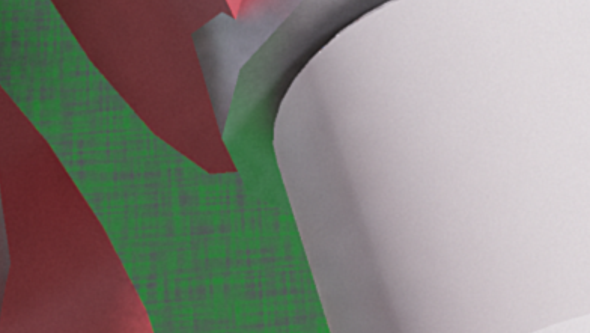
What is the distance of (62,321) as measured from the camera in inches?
18.11

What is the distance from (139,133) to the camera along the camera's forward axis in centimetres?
64.3

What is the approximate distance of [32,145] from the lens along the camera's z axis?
1.515 feet

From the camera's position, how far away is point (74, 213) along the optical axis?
46.0 centimetres

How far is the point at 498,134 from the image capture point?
11.83 inches
